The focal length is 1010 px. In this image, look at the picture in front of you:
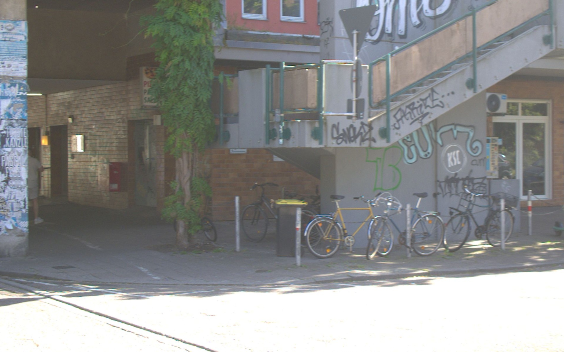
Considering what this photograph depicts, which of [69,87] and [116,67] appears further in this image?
[69,87]

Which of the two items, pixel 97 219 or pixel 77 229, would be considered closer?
pixel 77 229

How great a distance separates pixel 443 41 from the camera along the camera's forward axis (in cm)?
1681

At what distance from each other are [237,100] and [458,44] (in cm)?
392

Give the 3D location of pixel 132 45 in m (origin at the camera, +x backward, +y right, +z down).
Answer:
(-25.18, -3.69, -3.16)

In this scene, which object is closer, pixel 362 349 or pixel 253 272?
pixel 362 349

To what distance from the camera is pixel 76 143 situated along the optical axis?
94.8 ft

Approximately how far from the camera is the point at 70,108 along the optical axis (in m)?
29.6

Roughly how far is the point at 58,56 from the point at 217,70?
824 cm

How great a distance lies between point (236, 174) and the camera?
21.5 meters

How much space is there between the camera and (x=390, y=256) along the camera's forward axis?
16.6m

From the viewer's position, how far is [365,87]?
15275mm

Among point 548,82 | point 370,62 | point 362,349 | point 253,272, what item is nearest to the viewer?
point 362,349

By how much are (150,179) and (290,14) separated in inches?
271

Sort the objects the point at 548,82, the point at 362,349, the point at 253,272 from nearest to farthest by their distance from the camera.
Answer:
the point at 362,349
the point at 253,272
the point at 548,82

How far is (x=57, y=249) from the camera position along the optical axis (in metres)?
18.0

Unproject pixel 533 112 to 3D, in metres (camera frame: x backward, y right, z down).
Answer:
(-26.42, 6.65, -1.56)

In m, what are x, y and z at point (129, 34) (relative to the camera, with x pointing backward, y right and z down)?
(-25.10, -3.77, -3.42)

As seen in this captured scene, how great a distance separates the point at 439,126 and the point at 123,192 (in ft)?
33.9

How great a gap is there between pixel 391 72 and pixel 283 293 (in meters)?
4.95

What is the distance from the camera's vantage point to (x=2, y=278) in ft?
49.3

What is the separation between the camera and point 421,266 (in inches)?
614

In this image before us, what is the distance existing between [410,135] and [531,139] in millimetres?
10714
